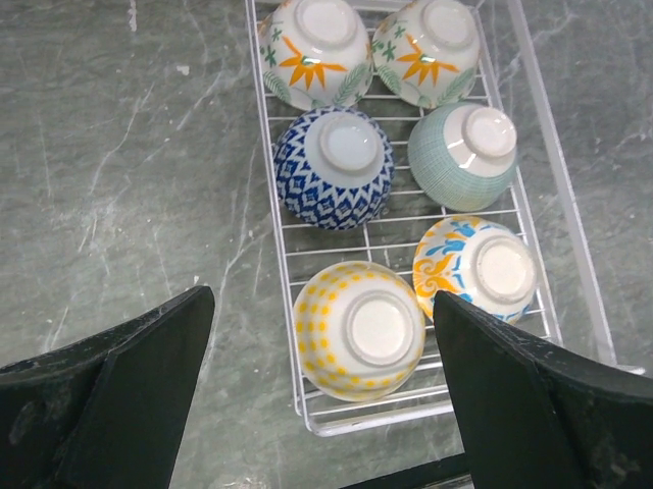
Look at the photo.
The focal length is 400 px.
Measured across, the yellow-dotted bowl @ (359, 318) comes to 10.2 cm.
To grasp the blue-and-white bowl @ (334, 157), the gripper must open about 10.2 cm.
